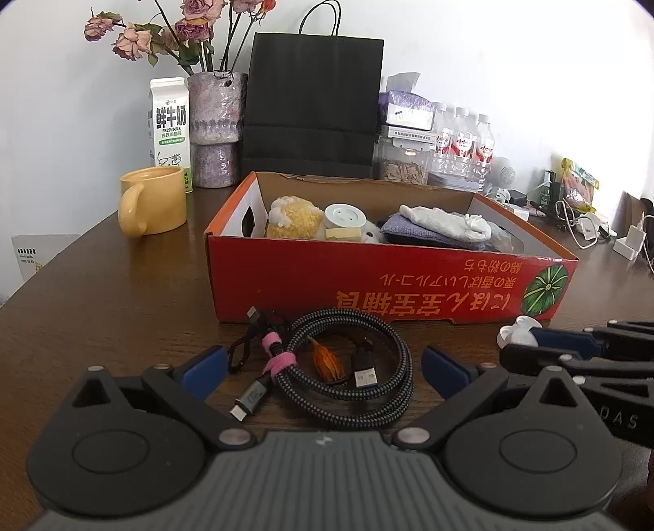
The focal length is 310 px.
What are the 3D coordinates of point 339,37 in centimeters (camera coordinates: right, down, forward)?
(2.8, -45.0, 45.7)

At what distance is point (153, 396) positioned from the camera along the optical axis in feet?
0.251

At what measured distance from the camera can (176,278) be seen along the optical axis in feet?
0.898

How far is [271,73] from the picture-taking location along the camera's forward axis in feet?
1.590

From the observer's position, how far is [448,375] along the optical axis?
0.360 ft

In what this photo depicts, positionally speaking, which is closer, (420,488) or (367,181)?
(420,488)

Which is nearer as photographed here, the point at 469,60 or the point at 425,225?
the point at 425,225

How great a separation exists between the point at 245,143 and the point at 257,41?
0.214 m

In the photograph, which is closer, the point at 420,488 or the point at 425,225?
the point at 420,488

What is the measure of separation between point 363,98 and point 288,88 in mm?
142

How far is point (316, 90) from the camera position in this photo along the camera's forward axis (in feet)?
1.655

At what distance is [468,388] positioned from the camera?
7.8cm

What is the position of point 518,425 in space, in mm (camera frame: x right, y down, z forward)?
(45, 36, 54)

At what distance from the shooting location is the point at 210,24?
14.30 inches

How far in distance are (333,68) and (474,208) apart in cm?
36.3

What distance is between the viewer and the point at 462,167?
639 mm

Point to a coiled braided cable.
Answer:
(348,387)

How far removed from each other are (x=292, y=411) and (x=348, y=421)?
0.034 meters
